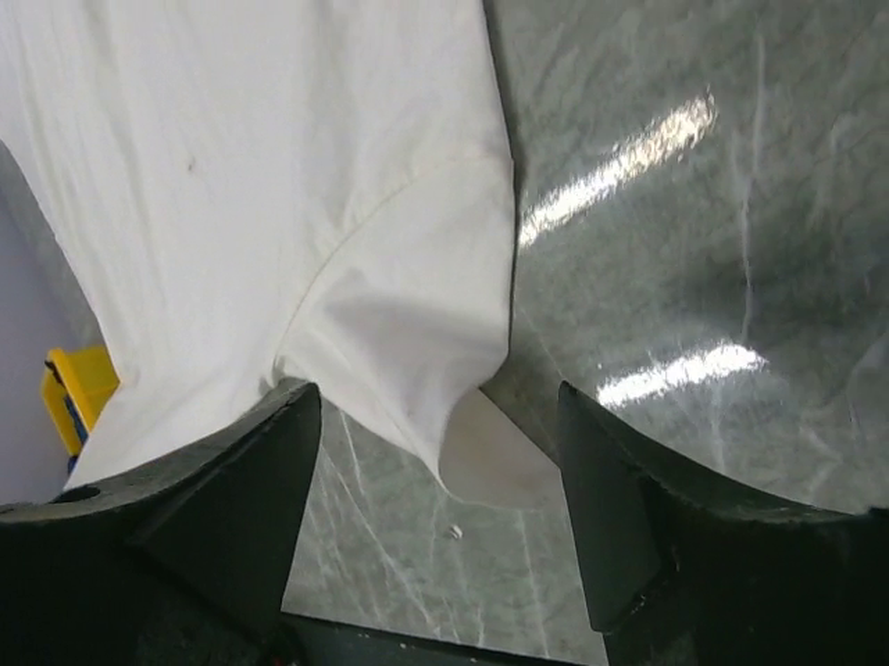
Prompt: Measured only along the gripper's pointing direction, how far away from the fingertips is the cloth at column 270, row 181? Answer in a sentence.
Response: The gripper's remaining advance to be level with the cloth at column 270, row 181 is 16.4 cm.

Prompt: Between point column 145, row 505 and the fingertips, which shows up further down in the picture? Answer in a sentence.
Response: Point column 145, row 505 is further down in the picture.

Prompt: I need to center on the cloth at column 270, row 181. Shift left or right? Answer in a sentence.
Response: To grasp the cloth at column 270, row 181, the jaws have to slide left.

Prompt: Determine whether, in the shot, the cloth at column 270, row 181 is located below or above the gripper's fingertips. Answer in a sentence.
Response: In the shot, the cloth at column 270, row 181 is above the gripper's fingertips.

